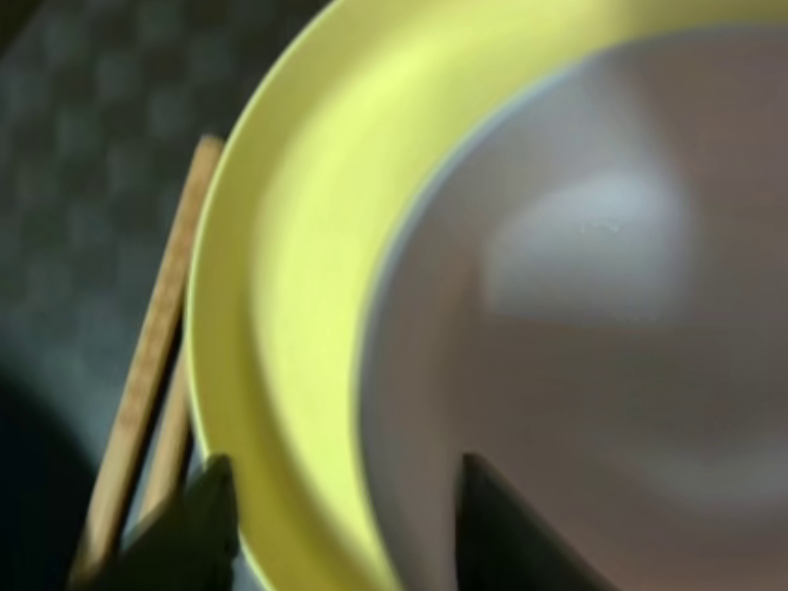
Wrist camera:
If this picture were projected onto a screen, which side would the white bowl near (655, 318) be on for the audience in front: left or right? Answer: right
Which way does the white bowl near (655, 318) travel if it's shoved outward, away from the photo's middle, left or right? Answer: right
